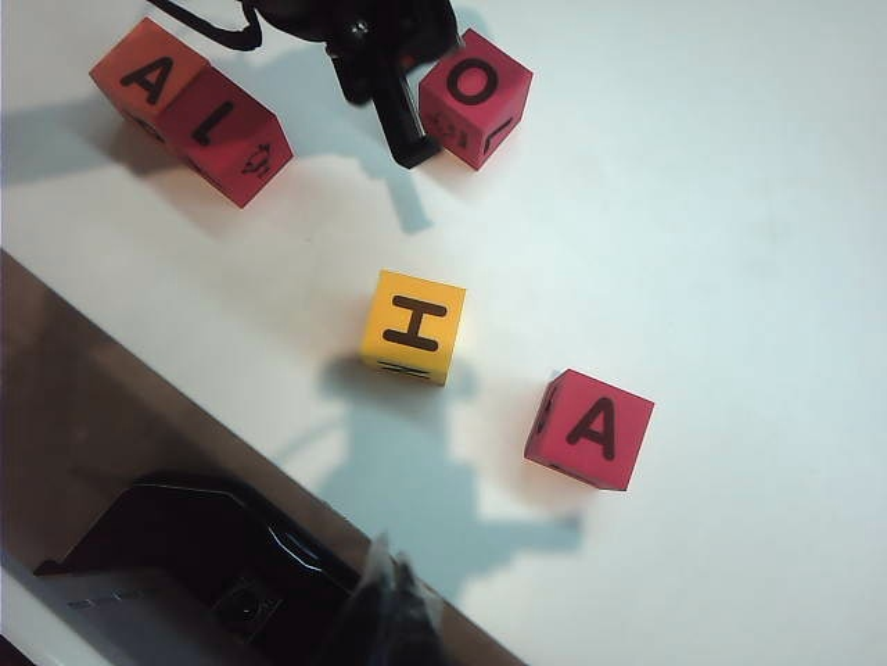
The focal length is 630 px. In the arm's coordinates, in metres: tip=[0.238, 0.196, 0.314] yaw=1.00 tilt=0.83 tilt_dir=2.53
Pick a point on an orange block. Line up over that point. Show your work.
Orange block: pixel (148, 68)
Spot straight below the gripper: (417, 525)
Offset right in the image ≈ -0.171 m
Offset up in the image ≈ 0.263 m
Image right, in the arm's axes = (cos(yaw), sin(yaw)) = (cos(1.00), sin(1.00)) = (0.540, 0.841)
Image up, in the arm's axes = (-sin(yaw), cos(yaw)) = (-0.841, 0.540)
Move = offset right × image right + offset up × image up = -0.171 × (0.540, 0.841) + 0.263 × (-0.841, 0.540) = (-0.314, -0.002) m
Goal = tip + move = (0.238, 0.196) + (-0.314, -0.002) = (-0.076, 0.194) m
Length of the move = √((-0.314)² + (-0.002)²) = 0.314 m
Already lined up (within 0.02 m)? 0.314 ≥ 0.02, so no
